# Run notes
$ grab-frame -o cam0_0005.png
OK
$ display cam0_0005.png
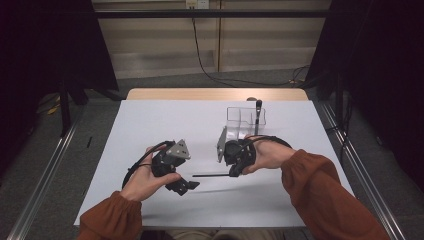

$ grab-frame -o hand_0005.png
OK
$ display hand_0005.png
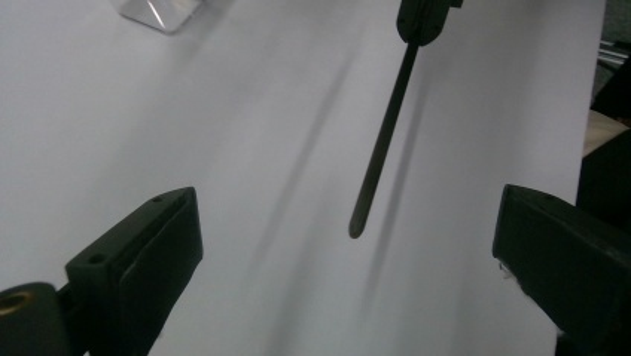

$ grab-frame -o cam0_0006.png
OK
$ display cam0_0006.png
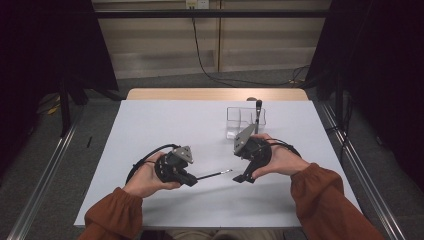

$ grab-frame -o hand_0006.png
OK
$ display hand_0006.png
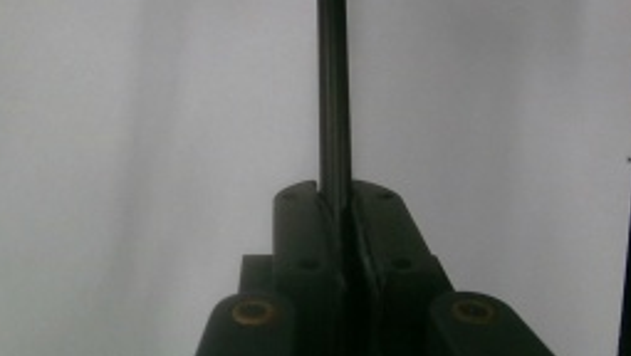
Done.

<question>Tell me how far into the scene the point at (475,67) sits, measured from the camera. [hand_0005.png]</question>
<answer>23.5 centimetres</answer>
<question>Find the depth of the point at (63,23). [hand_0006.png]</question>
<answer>16.9 centimetres</answer>
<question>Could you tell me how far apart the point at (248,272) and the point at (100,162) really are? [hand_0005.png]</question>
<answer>12.4 centimetres</answer>
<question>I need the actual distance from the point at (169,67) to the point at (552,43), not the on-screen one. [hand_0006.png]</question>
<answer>13.9 centimetres</answer>
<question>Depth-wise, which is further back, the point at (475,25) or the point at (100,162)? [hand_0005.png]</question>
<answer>the point at (475,25)</answer>
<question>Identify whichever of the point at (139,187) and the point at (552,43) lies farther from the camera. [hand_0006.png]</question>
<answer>the point at (552,43)</answer>
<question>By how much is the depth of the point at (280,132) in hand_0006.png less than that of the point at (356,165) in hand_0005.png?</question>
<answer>3.4 centimetres</answer>
